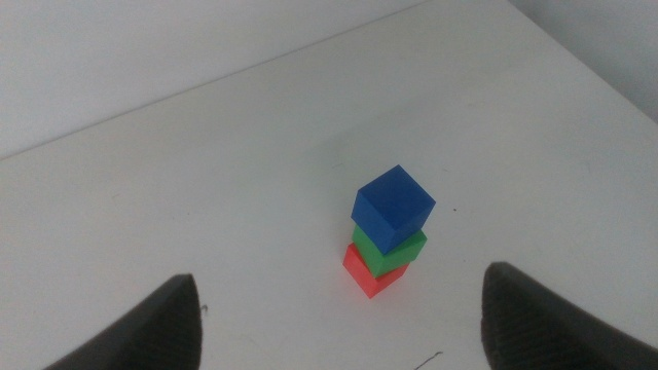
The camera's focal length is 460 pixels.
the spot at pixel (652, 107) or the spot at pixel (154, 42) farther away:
The spot at pixel (652, 107)
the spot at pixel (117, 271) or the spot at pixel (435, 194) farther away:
The spot at pixel (435, 194)
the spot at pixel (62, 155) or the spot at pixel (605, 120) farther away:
The spot at pixel (605, 120)
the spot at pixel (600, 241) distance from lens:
22.3 inches
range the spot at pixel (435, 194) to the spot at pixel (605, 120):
12.0 inches
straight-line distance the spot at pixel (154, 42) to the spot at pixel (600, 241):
23.2 inches
